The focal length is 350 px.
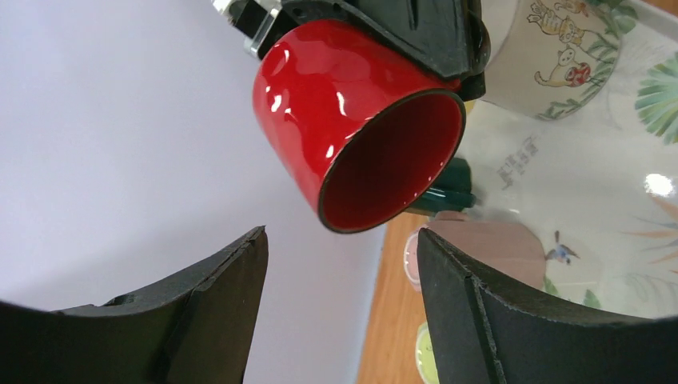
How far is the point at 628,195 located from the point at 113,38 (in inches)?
25.38

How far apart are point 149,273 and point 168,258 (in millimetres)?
35

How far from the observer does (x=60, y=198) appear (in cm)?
50.0

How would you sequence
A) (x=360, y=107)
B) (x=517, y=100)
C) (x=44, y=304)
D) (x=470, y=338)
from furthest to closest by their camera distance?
(x=44, y=304) → (x=517, y=100) → (x=360, y=107) → (x=470, y=338)

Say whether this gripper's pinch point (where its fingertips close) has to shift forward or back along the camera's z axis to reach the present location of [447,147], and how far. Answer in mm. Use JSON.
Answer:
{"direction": "forward", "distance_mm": 38}

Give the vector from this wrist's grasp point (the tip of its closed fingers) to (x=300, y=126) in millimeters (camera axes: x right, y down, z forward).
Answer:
(-19, -48, 4)

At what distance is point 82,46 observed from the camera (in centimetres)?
48.7

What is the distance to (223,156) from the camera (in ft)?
1.855

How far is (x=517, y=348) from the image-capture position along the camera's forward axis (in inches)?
2.60

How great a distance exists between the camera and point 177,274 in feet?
0.305

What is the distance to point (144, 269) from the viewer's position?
54.8 cm

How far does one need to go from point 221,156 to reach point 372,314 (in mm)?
388

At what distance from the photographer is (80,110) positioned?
0.495 meters

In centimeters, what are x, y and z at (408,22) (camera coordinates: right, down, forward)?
(3.0, -8.2, 16.3)

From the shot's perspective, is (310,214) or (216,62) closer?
(216,62)

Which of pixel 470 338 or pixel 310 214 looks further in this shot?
pixel 310 214

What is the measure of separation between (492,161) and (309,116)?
1.027ft

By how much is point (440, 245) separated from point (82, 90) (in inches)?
22.83

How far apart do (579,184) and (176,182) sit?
534mm

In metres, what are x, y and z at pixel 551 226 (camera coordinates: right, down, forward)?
(0.191, 0.029, 0.318)

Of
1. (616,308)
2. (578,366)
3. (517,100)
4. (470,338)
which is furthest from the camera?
(517,100)

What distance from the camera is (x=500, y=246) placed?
30.7 cm

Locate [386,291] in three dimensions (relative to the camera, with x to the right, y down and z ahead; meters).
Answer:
(0.072, 0.168, 0.605)

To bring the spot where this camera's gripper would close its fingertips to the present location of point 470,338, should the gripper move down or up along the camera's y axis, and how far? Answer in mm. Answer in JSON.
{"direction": "down", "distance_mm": 20}

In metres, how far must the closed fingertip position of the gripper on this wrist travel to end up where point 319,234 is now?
0.491

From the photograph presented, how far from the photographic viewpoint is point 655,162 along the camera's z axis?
248 mm

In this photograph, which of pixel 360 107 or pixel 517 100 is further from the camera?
pixel 517 100
